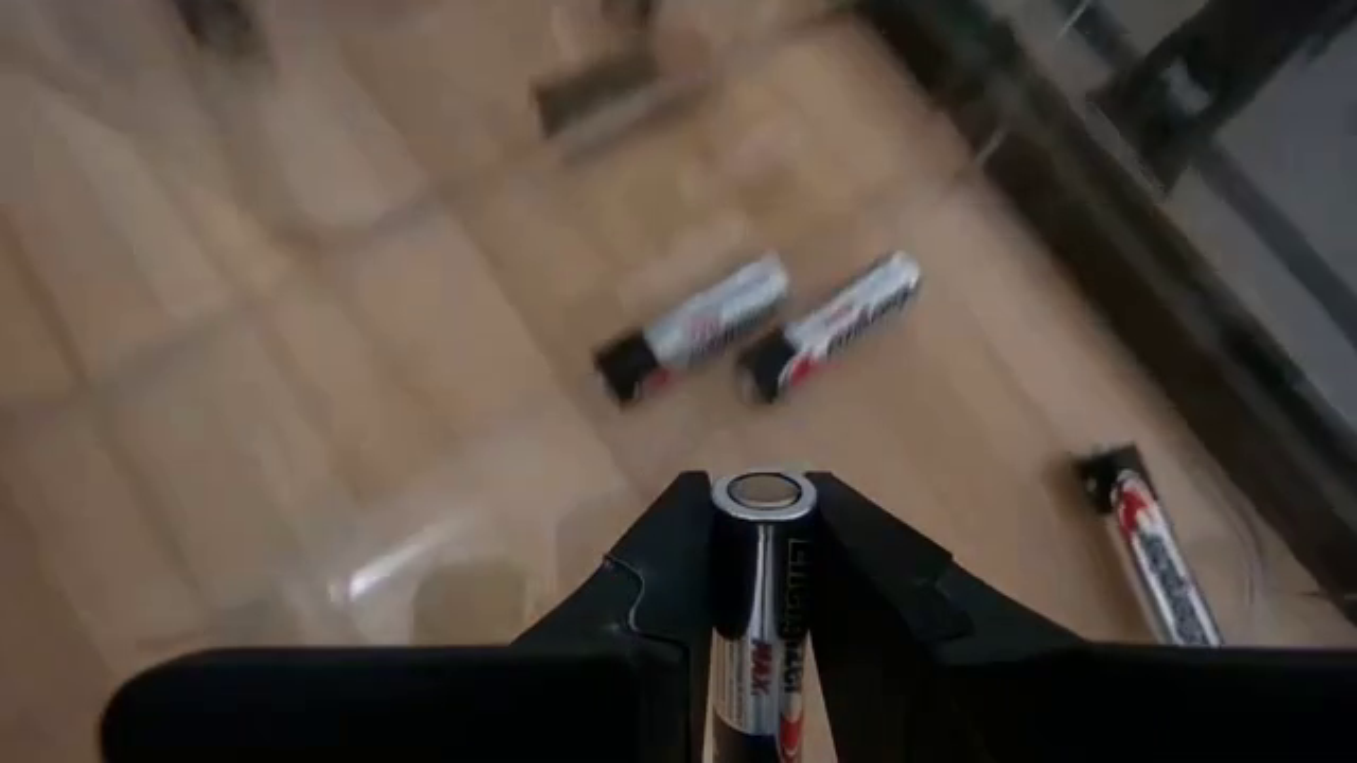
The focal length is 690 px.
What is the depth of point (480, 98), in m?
0.187
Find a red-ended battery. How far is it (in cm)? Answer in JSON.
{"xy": [639, 361], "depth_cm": 16.9}
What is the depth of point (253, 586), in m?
0.156
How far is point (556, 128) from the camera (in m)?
0.187
